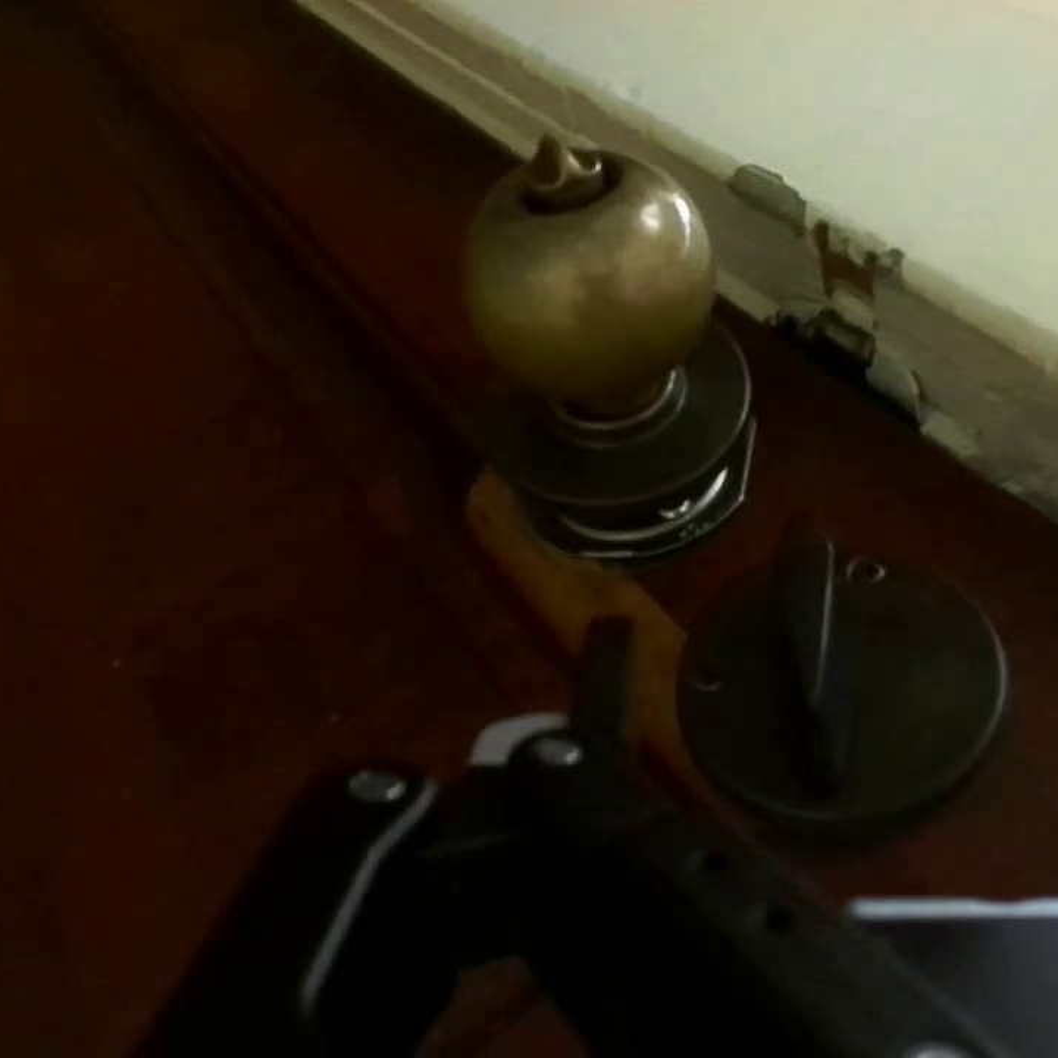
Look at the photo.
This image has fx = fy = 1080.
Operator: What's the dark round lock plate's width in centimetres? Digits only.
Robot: 6.2
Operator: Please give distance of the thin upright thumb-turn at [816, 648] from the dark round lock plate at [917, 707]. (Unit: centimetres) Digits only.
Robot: 2.8
